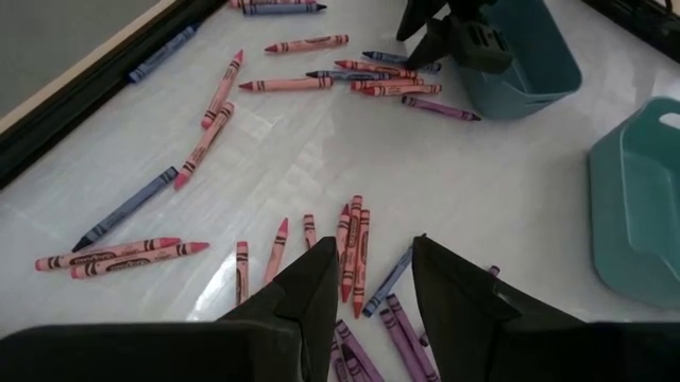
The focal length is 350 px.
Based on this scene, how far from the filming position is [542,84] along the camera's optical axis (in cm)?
39.8

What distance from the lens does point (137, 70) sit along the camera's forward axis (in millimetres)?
300

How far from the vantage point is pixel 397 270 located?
29.7cm

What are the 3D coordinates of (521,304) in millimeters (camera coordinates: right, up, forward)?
(34, -21, 65)

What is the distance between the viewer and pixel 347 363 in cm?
25.9

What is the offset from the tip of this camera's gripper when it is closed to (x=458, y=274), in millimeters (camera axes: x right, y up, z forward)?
(16, 1, -31)

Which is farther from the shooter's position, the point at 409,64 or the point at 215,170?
the point at 409,64

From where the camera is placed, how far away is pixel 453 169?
1.163ft

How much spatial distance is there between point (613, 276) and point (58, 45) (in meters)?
1.538

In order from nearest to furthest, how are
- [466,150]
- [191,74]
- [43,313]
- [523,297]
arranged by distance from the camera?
[523,297]
[43,313]
[191,74]
[466,150]

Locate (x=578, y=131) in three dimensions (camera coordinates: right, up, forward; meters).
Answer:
(0.290, 0.078, 0.420)

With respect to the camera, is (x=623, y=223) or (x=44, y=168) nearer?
(x=44, y=168)

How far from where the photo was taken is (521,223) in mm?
350

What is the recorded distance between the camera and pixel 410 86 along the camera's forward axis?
14.61 inches

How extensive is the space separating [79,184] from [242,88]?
157 mm

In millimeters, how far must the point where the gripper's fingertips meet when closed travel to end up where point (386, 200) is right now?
216

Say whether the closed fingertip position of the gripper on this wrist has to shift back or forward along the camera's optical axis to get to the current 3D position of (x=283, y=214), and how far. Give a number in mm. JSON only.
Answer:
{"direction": "forward", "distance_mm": 185}

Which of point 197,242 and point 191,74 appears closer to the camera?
point 197,242

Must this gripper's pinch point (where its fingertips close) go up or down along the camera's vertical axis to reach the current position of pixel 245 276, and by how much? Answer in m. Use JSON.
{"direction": "down", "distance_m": 0.045}

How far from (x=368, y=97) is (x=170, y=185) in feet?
0.684

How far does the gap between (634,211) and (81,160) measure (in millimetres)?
557

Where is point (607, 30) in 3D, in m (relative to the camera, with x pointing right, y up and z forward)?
(0.399, 0.249, 0.515)

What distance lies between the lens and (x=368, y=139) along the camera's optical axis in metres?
0.343

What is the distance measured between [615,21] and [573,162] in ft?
0.992

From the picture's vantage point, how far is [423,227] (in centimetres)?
32.2

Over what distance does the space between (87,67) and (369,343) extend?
12.98 inches

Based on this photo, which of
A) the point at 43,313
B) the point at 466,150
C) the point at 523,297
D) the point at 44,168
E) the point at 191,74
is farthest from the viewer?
the point at 466,150
